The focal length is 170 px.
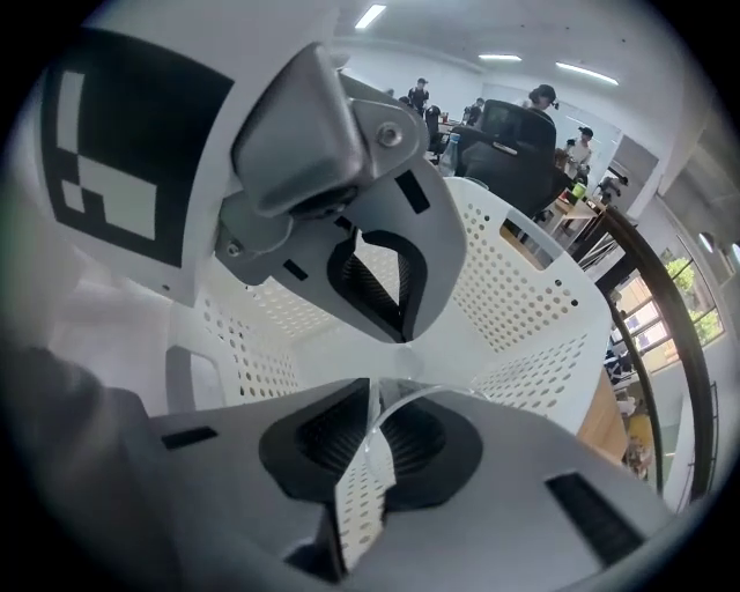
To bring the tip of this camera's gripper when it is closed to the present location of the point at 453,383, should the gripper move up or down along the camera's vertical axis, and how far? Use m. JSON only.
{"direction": "down", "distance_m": 0.100}

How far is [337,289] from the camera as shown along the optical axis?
10.8 centimetres

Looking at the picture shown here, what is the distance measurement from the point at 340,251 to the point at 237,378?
14.6 centimetres

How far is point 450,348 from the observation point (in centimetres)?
29.5

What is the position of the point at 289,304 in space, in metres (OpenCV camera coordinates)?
(-0.118, 0.016, 0.230)

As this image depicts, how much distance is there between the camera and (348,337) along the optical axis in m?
0.309

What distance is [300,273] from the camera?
10.4 centimetres

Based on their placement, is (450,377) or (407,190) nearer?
(407,190)

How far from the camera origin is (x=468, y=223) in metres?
0.239

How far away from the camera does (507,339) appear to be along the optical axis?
243 millimetres

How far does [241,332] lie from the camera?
0.165 m

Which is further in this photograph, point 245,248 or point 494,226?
point 494,226

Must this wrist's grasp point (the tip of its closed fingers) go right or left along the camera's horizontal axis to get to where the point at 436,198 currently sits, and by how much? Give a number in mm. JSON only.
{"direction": "right", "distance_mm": 37}

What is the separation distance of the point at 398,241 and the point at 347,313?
0.060m

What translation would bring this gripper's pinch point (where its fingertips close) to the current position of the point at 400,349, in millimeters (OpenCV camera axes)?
(54, 47, 191)

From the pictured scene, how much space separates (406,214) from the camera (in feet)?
0.265

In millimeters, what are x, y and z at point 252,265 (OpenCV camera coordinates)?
(-76, -17, 96)

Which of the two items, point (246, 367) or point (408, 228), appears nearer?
point (408, 228)

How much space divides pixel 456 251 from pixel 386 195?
50mm

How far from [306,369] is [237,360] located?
150 mm

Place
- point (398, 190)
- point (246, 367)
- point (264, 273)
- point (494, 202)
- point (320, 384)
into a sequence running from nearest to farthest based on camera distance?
1. point (398, 190)
2. point (264, 273)
3. point (246, 367)
4. point (494, 202)
5. point (320, 384)

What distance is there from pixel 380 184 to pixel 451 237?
46 millimetres

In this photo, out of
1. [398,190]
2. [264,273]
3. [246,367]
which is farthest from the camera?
[246,367]

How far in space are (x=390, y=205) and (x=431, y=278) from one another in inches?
1.92

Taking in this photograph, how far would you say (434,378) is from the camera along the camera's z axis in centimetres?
26.9

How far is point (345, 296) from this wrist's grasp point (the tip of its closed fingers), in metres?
0.052

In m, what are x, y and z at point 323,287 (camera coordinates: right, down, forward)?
(-0.032, -0.004, 0.107)
